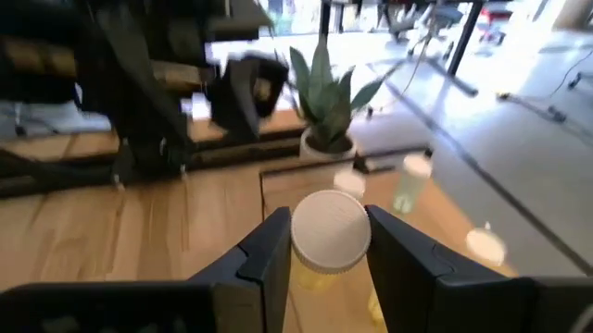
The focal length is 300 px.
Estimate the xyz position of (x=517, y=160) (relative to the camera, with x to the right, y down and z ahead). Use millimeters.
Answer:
(1445, -41, 2000)

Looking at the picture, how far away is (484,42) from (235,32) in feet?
13.381

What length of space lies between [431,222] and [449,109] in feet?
8.158

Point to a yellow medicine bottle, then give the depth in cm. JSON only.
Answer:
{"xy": [326, 238], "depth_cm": 9.5}

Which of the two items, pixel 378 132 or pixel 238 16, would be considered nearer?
pixel 238 16

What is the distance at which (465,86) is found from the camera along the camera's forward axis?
9.164 feet

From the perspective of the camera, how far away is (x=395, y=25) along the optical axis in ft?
11.876

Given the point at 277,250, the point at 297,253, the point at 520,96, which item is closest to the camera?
the point at 277,250

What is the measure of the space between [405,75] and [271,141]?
2686 millimetres

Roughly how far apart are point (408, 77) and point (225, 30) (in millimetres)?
2516

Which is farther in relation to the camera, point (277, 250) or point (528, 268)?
point (528, 268)

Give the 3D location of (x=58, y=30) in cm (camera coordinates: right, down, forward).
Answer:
(-13.3, -7.5, 16.3)

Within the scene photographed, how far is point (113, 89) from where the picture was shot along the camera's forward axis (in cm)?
18.2

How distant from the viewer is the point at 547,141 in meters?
2.187

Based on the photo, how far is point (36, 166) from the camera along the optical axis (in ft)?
1.531

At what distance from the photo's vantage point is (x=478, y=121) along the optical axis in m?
2.356

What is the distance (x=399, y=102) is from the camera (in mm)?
2525

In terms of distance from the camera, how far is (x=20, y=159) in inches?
17.87
